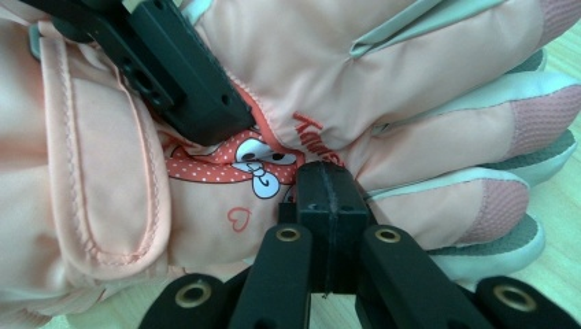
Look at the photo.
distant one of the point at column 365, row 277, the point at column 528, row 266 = The point at column 528, row 266.
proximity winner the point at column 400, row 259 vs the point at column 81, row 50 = The point at column 400, row 259.
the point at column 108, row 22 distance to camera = 0.072 meters.
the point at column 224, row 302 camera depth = 0.055 meters.
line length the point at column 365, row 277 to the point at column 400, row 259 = 0.015 meters.
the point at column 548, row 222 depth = 0.115 meters.
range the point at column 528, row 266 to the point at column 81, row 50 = 0.155 meters.
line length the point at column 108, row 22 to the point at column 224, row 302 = 0.070 meters.
